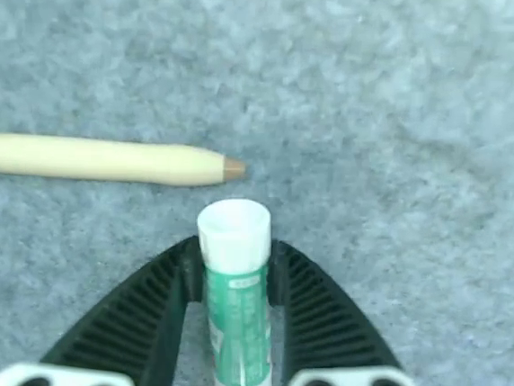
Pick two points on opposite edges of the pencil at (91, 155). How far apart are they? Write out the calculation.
Real size ≈ 1.1 cm
Edge pixels: (90, 179), (93, 139)
Size in the image = √((93 - 90)² + (179 - 139)²) = 40 px
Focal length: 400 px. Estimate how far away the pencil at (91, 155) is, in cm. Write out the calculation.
Distance from the camera = focal length · real size / size in the image = 400 · 1.1 / 40 = 11.0 cm
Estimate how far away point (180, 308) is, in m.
0.107
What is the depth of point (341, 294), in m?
0.101
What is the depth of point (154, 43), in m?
0.101
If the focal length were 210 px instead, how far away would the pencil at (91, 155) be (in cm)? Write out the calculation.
Distance from the camera = focal length · real size / size in the image = 210 · 1.1 / 40 = 5.8 cm
